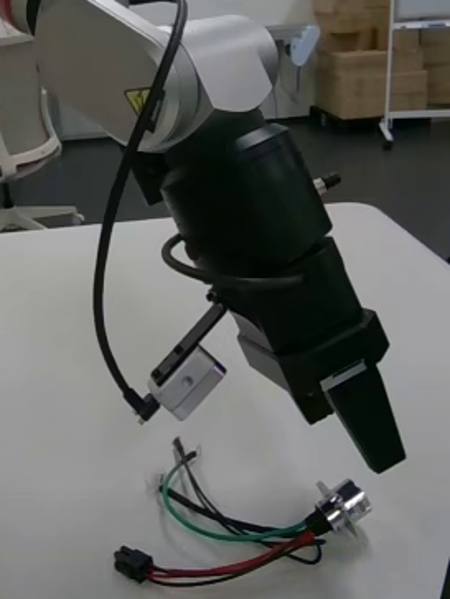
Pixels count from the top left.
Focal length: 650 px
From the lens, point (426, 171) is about 3.82 m away.
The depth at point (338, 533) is 0.45 m.
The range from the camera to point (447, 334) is 0.69 m.
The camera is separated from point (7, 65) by 2.63 m.
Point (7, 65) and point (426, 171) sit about 2.41 m from each other.
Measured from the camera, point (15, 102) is 2.74 m away.
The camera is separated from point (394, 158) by 4.10 m.
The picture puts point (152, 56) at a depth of 0.33 m.
